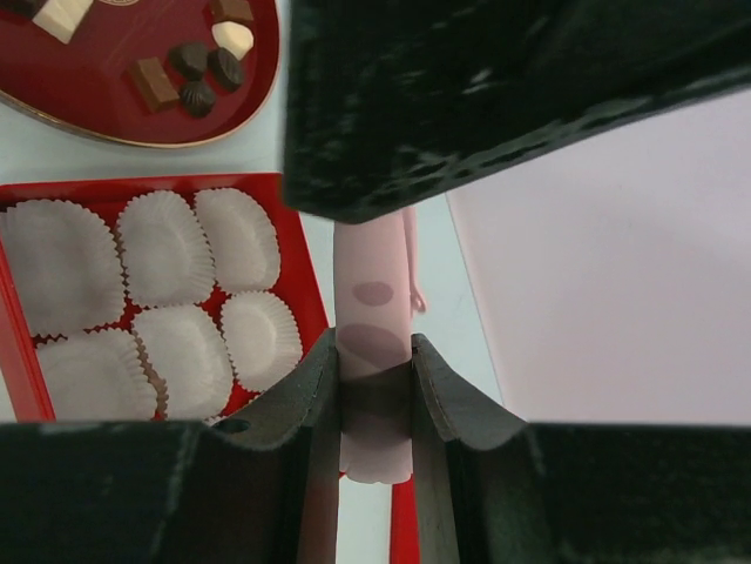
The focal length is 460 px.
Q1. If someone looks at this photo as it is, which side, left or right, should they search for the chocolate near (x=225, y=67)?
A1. Left.

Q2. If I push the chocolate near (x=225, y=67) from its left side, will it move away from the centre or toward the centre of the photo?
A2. Toward the centre.

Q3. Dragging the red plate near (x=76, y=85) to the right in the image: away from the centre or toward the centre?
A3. Toward the centre.

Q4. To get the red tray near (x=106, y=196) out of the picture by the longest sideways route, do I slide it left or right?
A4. Right.

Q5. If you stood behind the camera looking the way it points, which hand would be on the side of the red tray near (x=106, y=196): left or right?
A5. Left.

